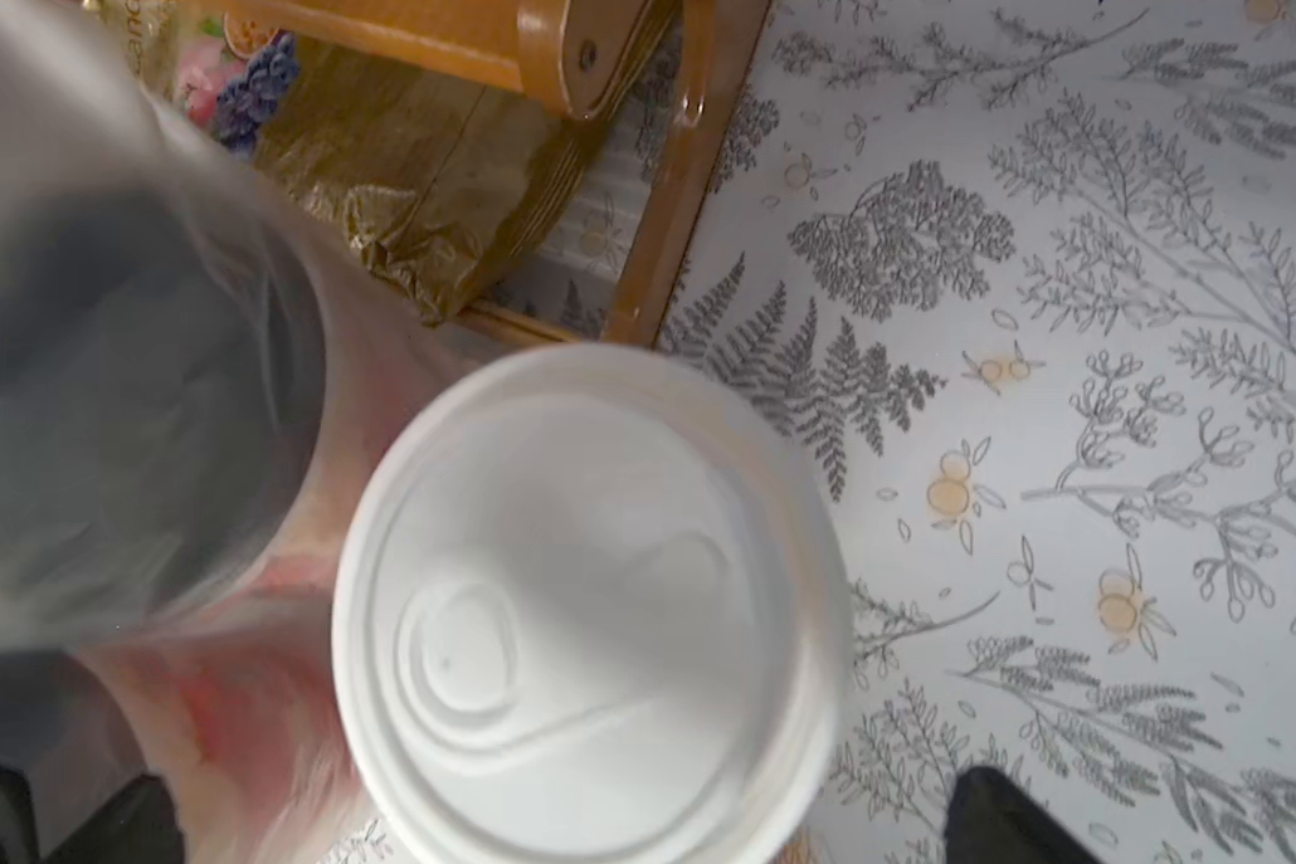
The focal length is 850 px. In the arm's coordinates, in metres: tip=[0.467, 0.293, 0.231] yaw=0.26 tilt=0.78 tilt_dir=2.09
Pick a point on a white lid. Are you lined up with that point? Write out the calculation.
White lid: pixel (589, 636)
Spot straight below the gripper: (615, 765)
Gap right in the image ≈ -0.004 m
Gap up in the image ≈ 0.017 m
Image right, in the arm's axes = (cos(yaw), sin(yaw)) = (cos(0.26), sin(0.26)) = (0.966, 0.257)
Image up, in the arm's axes = (-sin(yaw), cos(yaw)) = (-0.257, 0.966)
Move = gap right × image right + gap up × image up = -0.004 × (0.966, 0.257) + 0.017 × (-0.257, 0.966) = (-0.008, 0.015) m
New position = tip + move = (0.467, 0.293) + (-0.008, 0.015) = (0.459, 0.308) m
Length of the move = √((-0.008)² + 0.015²) = 0.017 m
Lined up (within 0.02 m)? 0.017 < 0.02, so yes
